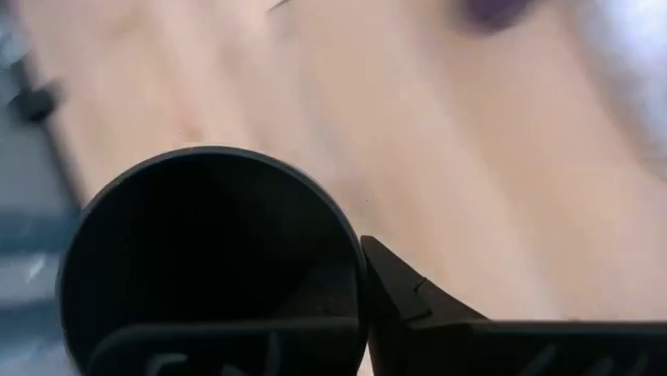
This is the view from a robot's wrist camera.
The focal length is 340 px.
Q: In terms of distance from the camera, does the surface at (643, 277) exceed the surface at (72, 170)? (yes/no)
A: No
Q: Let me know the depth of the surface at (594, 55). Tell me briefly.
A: Approximately 254 mm.
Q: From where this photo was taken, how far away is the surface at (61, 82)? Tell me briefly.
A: 357 mm, roughly.
